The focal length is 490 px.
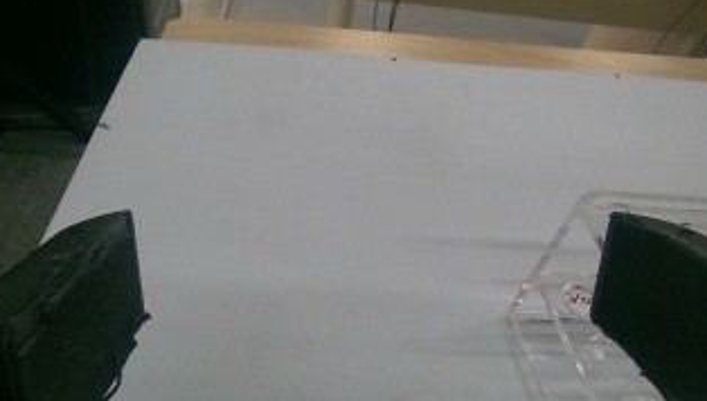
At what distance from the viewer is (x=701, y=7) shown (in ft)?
5.28

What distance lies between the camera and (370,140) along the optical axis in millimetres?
318

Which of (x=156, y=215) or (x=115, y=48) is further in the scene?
(x=115, y=48)

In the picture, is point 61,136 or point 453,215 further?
point 61,136

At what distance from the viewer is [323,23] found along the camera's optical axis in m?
2.28

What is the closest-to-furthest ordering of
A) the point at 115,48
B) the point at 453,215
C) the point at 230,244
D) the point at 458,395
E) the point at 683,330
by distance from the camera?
the point at 683,330
the point at 458,395
the point at 230,244
the point at 453,215
the point at 115,48

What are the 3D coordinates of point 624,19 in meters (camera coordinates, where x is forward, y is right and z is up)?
(1.632, 0.851, 0.570)

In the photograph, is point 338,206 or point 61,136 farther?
point 61,136

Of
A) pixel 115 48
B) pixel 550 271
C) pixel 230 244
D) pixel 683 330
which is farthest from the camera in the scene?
pixel 115 48

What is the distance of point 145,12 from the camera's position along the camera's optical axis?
1315 millimetres

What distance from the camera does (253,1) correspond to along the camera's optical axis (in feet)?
7.84

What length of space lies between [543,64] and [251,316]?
0.42m

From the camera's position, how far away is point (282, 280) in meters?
0.22

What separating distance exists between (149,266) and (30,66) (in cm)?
137.0

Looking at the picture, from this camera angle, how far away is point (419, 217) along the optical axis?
0.27 metres

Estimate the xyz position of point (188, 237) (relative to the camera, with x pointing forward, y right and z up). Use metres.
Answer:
(0.229, -0.080, -0.018)

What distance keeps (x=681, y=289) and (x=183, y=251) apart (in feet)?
0.63

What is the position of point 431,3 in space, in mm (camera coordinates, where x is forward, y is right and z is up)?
(1580, 239, 615)

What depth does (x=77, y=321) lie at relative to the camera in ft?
0.22

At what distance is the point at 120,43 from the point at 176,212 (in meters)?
1.30

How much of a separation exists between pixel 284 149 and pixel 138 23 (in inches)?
48.38

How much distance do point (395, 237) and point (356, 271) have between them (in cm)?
3.3

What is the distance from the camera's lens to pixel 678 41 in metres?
1.67
